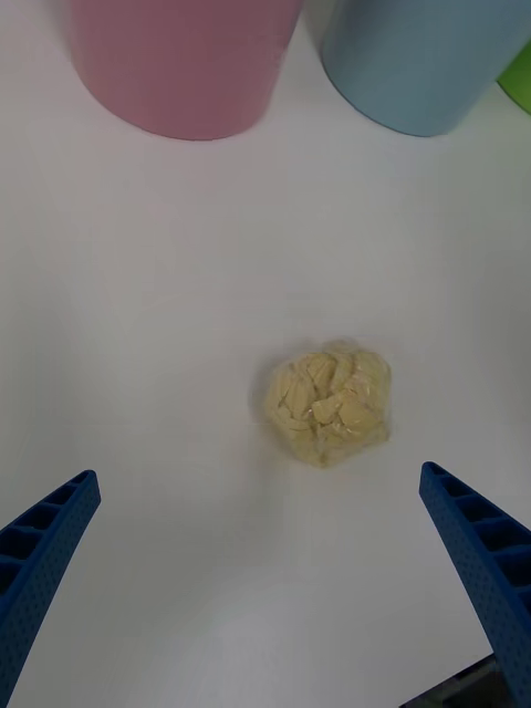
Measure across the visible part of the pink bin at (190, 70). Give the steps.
Actual size ≈ 14.2 cm
Edges: (77, 69), (279, 69)
Apparent size = 279 - 77 = 202 px
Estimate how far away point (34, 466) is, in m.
0.219
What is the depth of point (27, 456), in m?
0.219
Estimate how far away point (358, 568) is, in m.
0.240
